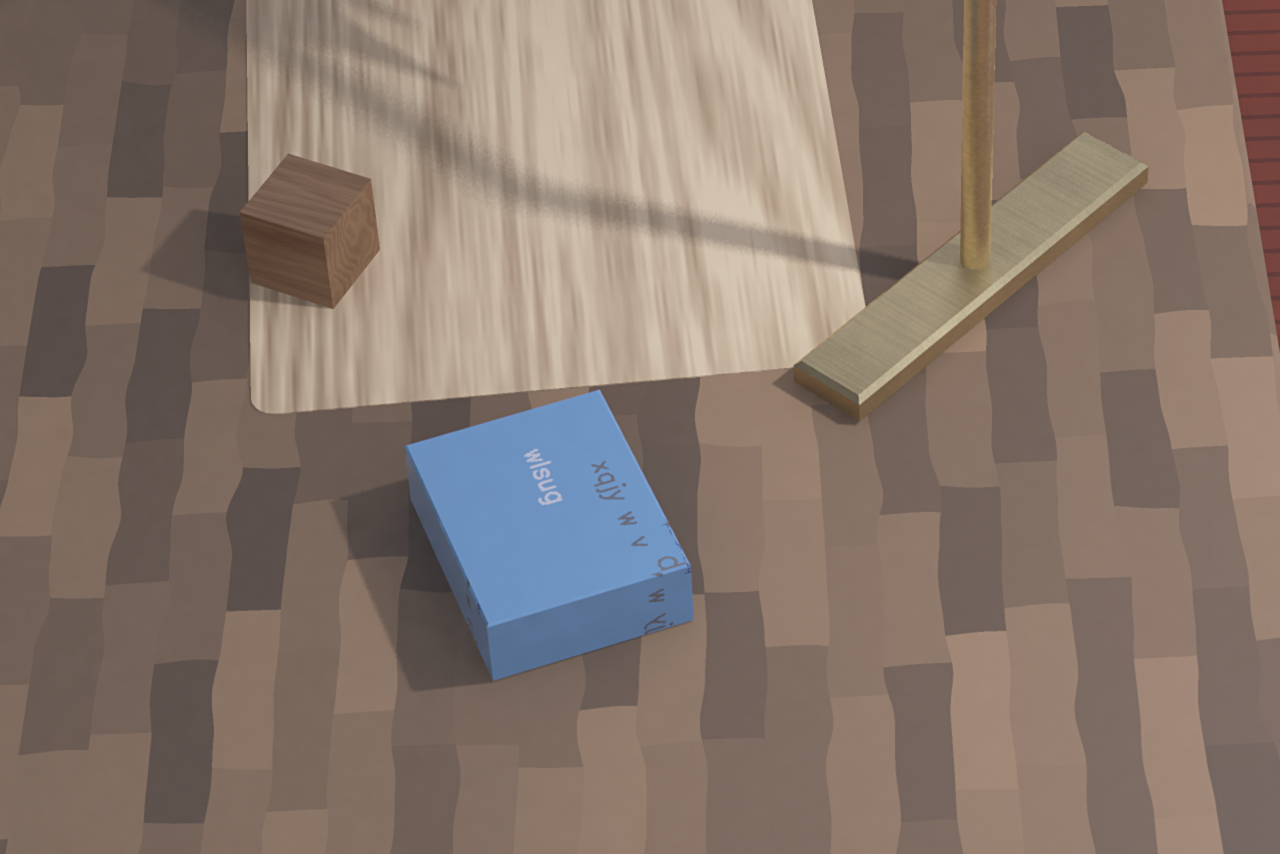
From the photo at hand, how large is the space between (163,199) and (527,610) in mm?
275

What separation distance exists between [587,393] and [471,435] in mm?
43

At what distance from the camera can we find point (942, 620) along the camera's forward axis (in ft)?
4.158

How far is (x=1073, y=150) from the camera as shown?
140.9cm

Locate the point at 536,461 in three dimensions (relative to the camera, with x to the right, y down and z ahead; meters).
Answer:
(-0.034, 0.011, 1.289)

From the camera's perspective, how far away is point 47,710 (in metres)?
1.258

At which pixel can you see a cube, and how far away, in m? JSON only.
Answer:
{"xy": [310, 230], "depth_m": 1.363}

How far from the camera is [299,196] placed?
4.516 ft

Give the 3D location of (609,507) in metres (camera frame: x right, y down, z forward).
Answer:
(-0.010, 0.026, 1.272)

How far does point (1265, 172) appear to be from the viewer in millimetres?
2462

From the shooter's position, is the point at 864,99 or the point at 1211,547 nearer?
the point at 1211,547

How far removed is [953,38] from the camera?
1475 mm

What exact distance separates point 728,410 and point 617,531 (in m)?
0.093

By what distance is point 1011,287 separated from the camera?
1.368m

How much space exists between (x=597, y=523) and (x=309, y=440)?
12.6 centimetres

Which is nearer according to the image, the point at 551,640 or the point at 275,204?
the point at 551,640

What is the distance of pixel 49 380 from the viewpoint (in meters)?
1.366

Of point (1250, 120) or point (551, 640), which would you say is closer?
point (551, 640)
